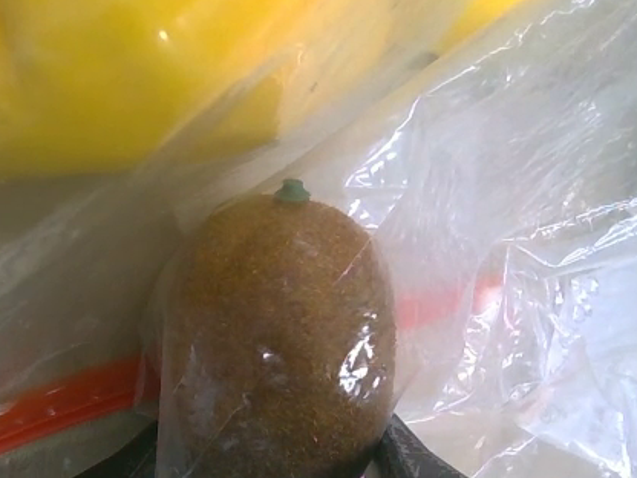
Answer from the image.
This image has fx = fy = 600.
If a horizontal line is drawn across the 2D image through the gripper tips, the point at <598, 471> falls below it.
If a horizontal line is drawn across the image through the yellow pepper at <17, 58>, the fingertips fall below it.
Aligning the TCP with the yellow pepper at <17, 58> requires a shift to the left.
